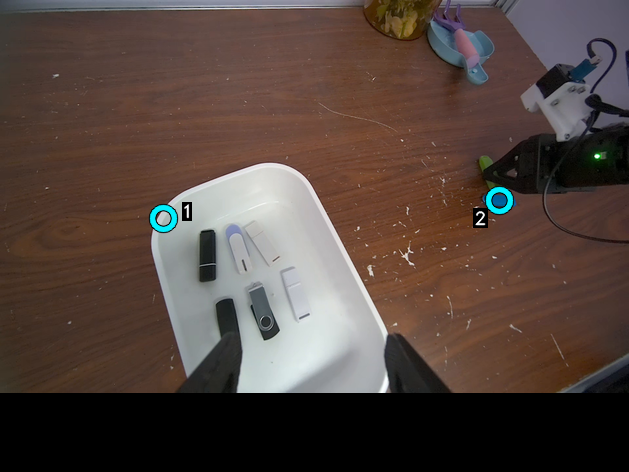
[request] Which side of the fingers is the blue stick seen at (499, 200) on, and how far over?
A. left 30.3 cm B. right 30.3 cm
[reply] B
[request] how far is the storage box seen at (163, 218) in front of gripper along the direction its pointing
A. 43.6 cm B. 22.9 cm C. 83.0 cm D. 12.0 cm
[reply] D
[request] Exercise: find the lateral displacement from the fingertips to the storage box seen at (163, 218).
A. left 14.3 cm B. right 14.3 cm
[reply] A
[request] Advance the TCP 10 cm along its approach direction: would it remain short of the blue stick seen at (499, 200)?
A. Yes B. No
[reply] A
